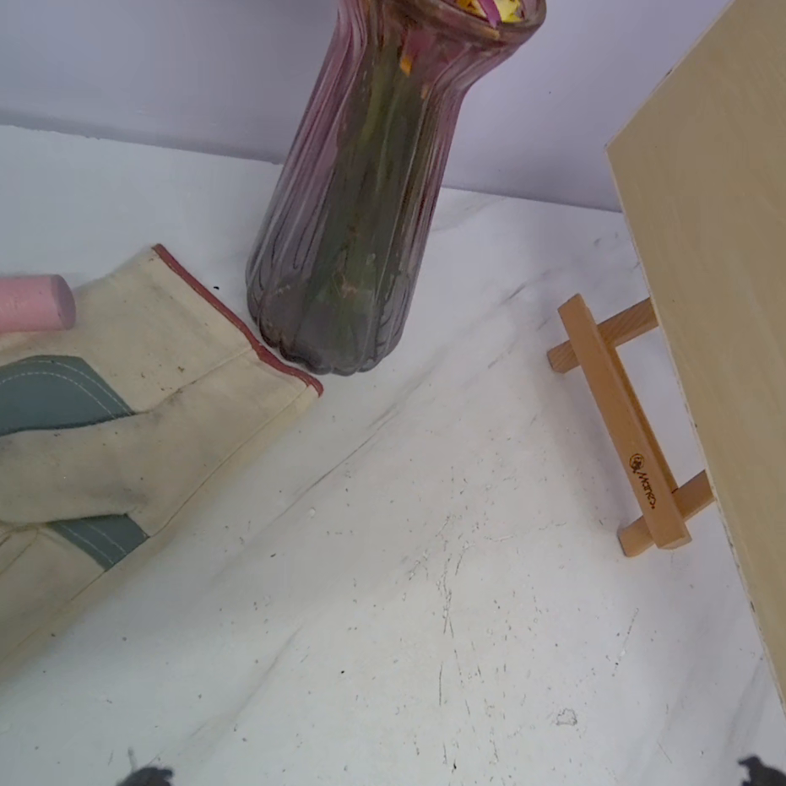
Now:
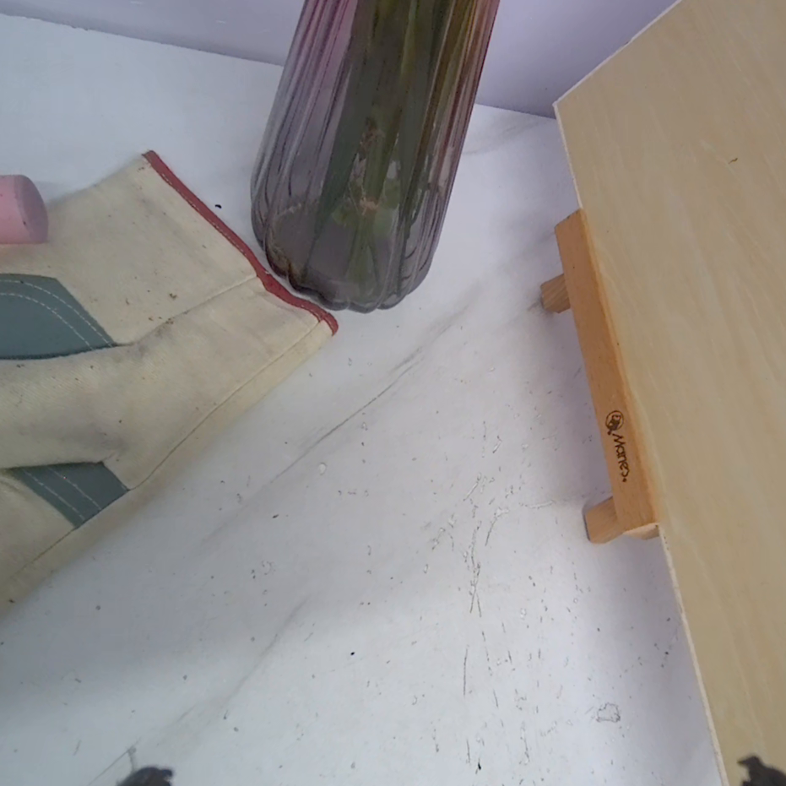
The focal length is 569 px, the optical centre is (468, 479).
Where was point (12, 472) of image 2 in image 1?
[50, 525]
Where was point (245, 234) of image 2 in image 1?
[240, 312]
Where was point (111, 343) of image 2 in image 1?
[130, 411]
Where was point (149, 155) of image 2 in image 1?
[157, 248]
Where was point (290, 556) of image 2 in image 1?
[287, 589]
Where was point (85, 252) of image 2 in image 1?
[106, 333]
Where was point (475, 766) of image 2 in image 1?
[451, 766]
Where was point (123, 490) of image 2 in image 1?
[145, 537]
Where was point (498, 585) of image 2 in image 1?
[468, 609]
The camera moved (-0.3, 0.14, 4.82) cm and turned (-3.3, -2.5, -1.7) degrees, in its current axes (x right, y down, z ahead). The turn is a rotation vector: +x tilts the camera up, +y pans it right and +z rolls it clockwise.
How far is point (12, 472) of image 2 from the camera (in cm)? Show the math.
In image 1: (50, 525)
Lens distortion: small
Without the rotation = (50, 525) rotated by (3.3, 2.5, 1.7) degrees = (87, 480)
Parallax in x = 87 − 12 = 75 px
Pixels from centre = 87 − 468 = -381 px
Depth = (focal length × move right − pixels from centre × move ahead) ÷ parallax = (569 × (-0.3) − (-381) × 4.82) ÷ 75 = (-170.7 − (-1836.42)) ÷ 75 = 1665.72 ÷ 75 = 22.2 cm
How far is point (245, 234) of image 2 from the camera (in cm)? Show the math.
In image 1: (240, 312)
Lens distortion: small, but non-square pixels can throw off triangulation
Estimated depth ≈ 31.6 cm
